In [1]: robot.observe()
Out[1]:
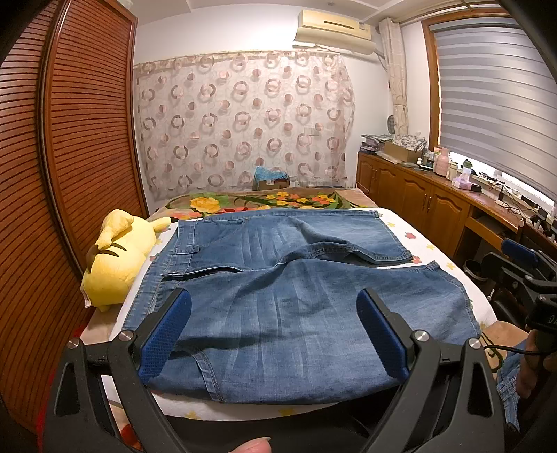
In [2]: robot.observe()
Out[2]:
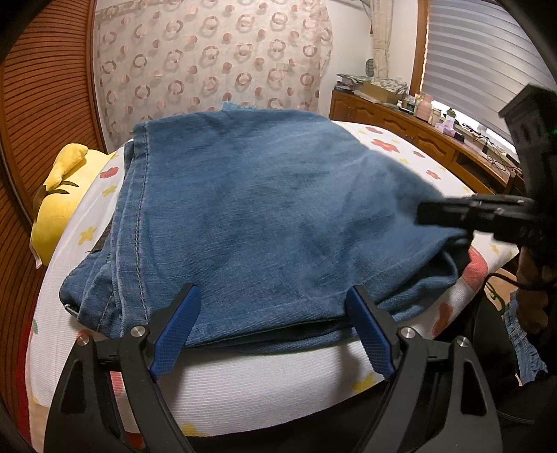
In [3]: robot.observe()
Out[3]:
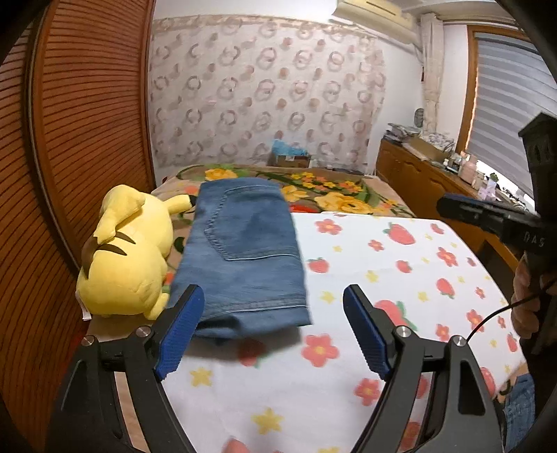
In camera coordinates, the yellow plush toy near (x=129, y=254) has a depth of 386 mm.
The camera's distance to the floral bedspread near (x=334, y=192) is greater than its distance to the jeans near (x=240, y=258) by 904 mm.
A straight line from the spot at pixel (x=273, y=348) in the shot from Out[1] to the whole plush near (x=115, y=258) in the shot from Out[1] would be 523 mm long.
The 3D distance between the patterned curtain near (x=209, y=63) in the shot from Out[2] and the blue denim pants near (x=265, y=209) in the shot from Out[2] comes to 2016 mm.
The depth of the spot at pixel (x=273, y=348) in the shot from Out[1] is 225 mm.
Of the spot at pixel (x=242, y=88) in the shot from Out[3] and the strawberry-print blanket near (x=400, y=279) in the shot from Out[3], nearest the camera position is the strawberry-print blanket near (x=400, y=279) in the shot from Out[3].
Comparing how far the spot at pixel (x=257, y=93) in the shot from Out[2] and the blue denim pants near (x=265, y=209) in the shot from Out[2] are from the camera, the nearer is the blue denim pants near (x=265, y=209) in the shot from Out[2].
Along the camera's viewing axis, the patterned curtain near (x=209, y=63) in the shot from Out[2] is 1385 mm out.
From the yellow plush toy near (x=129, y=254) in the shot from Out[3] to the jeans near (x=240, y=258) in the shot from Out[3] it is 289 mm.
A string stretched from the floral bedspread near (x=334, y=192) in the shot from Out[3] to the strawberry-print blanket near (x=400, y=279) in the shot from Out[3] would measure 940 mm.
